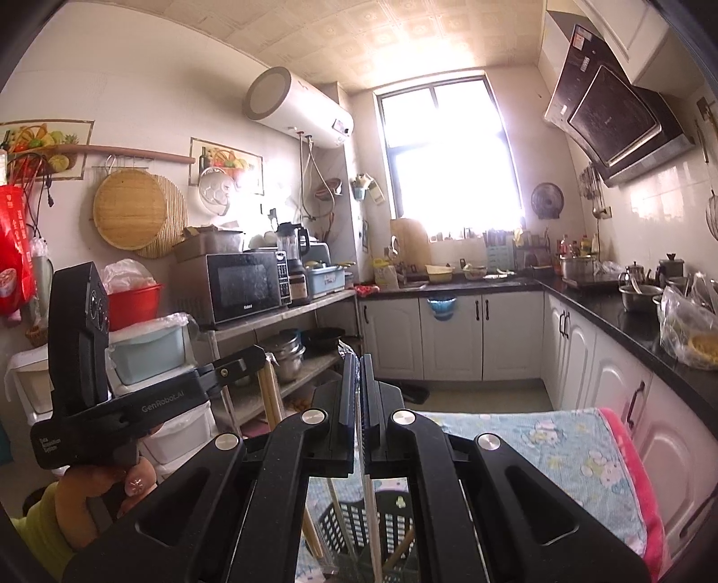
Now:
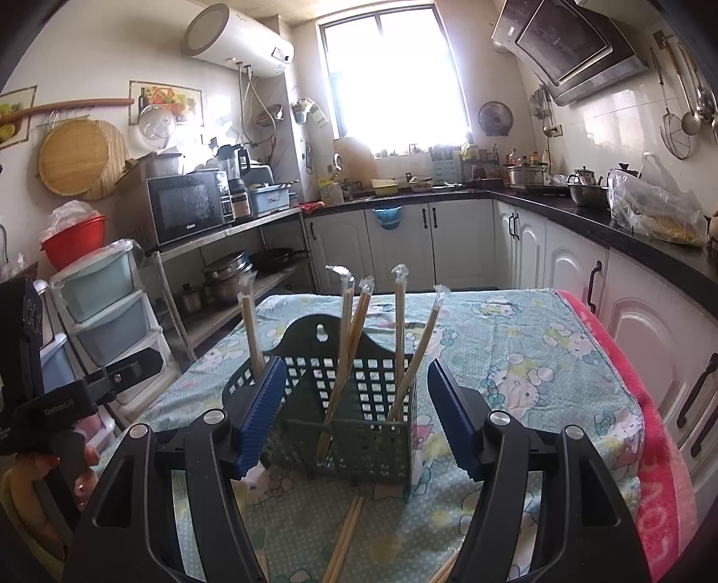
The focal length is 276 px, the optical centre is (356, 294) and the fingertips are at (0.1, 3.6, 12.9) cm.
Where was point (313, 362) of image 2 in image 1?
[387, 516]
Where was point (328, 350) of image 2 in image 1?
[402, 512]
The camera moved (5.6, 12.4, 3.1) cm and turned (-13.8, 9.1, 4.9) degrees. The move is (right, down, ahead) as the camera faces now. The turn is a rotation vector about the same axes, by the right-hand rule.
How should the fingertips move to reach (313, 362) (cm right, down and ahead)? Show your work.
Same point in image 1: (387, 516)
Lens distortion: too large to triangulate
Depth by eye ≈ 27.5 cm
Right of the camera ≈ -4.5 cm
Down from the camera ≈ 6.9 cm
Offset = (right, down, depth) − fingertips = (-4.5, 6.9, 27.5) − (0.1, 3.6, 12.9) = (-4.6, 3.3, 14.6) cm
Is that point where the fingertips would close? no
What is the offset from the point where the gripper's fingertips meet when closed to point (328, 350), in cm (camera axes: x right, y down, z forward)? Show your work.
Same point in image 1: (402, 512)
Lens distortion: too large to triangulate
Depth by eye ≈ 26.2 cm
Right of the camera = (x − centre x) × depth ÷ focal length = (328 − 356) × 26.2 ÷ 276 = -2.7 cm
Down from the camera = (y − centre y) × depth ÷ focal length = (350 − 294) × 26.2 ÷ 276 = 5.3 cm
Offset = (right, down, depth) − fingertips = (-2.7, 5.3, 26.2) − (0.1, 3.6, 12.9) = (-2.8, 1.7, 13.3) cm
Is that point where the fingertips would close? no
